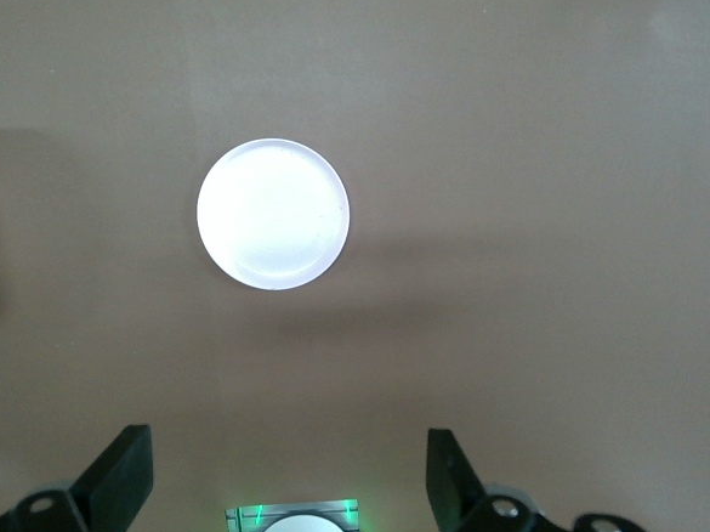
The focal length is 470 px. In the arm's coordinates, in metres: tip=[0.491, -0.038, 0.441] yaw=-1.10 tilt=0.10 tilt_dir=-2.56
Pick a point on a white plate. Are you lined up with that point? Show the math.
White plate: at (271, 199)
Spot straight below the gripper: (308, 239)
Offset right in the image ~ -0.045 m
Offset up in the image ~ 0.050 m
Image right, in the arm's axes = (cos(yaw), sin(yaw)) = (cos(-1.10), sin(-1.10)) = (0.454, -0.891)
Image up, in the arm's axes = (-sin(yaw), cos(yaw)) = (0.891, 0.454)
Move = offset right * image right + offset up * image up = -0.045 * (0.454, -0.891) + 0.050 * (0.891, 0.454) = (0.024, 0.063) m
Goal = tip + move = (0.491, -0.038) + (0.024, 0.063) = (0.515, 0.025) m
Length of the move = sqrt(0.024**2 + 0.063**2) = 0.067 m
Lined up (within 0.02 m)? 0.067 >= 0.02, so no
